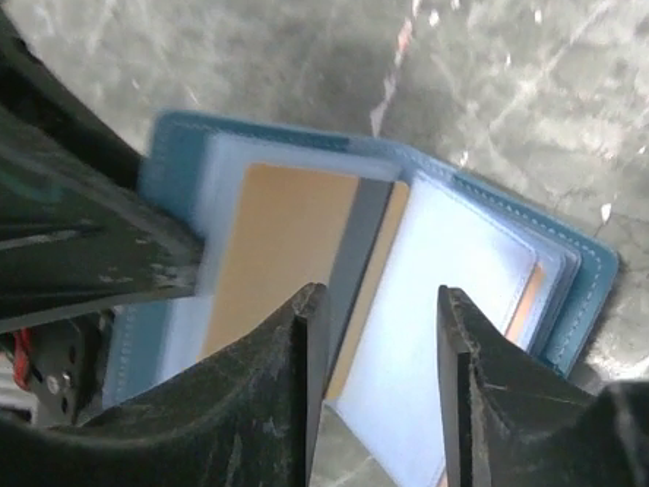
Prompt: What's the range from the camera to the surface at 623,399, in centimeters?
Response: 3.8 cm

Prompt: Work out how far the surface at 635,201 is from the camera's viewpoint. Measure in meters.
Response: 0.158 m

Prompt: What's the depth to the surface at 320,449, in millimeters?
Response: 254 mm

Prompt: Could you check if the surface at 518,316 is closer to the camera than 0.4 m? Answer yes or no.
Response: yes

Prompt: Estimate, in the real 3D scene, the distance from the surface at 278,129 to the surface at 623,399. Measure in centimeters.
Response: 15.9 cm

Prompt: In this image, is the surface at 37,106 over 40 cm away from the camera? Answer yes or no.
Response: no

